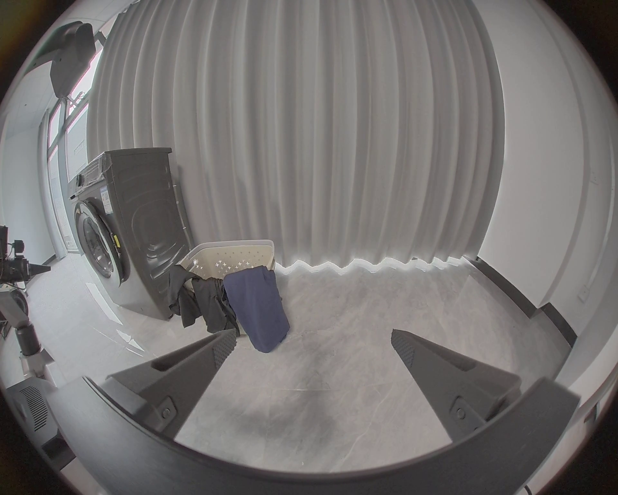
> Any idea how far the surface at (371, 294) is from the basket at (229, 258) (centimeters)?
78.5 cm
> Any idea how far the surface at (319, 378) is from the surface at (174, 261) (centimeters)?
90.8 cm
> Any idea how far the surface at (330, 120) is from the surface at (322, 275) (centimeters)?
91.1 cm
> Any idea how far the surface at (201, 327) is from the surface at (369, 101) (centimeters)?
145.6 cm
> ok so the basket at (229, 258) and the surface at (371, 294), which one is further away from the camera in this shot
the surface at (371, 294)
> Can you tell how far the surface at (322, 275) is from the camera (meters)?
1.090 m
